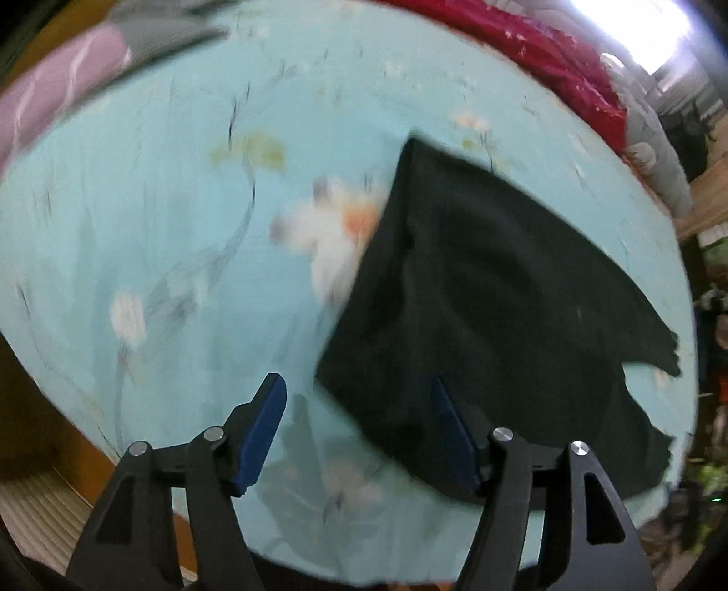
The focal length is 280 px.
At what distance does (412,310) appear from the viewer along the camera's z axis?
17.2 cm

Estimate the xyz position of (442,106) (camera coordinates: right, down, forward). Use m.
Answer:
(0.106, -0.251, 0.276)

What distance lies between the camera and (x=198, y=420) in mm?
133

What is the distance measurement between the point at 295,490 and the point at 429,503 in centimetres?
8.8

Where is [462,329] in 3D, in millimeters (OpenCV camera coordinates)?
(69, 16, 178)

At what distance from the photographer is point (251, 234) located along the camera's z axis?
16.9 cm

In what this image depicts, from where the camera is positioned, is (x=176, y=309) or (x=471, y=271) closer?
(x=176, y=309)

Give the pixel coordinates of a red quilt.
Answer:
(523, 49)

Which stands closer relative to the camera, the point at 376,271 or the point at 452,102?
the point at 376,271

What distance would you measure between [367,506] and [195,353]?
0.139 meters

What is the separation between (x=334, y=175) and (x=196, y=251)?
0.380 feet

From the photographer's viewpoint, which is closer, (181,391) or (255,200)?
(181,391)

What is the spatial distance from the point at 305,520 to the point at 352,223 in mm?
199

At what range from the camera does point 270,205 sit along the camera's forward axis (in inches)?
7.03

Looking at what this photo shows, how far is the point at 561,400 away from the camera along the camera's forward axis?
0.584ft

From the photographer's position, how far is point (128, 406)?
0.400 ft

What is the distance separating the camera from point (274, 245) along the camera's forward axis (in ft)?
0.562

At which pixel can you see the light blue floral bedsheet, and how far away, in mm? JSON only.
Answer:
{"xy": [173, 218], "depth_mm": 158}

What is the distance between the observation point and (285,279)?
16.7 cm

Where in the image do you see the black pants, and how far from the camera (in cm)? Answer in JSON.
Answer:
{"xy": [492, 291], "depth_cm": 19.4}
